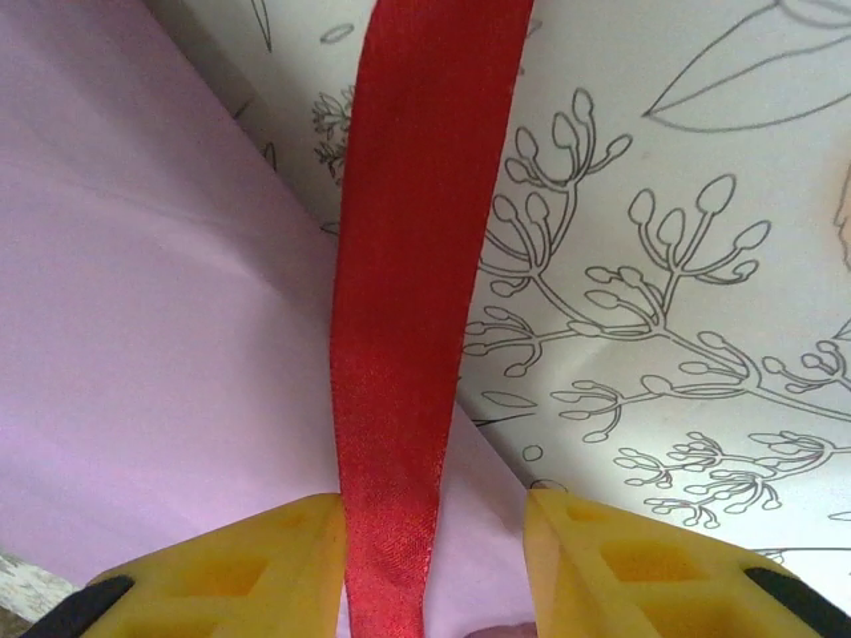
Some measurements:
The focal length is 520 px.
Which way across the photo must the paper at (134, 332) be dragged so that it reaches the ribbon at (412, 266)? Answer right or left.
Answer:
Right
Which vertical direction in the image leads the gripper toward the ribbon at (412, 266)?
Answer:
Up
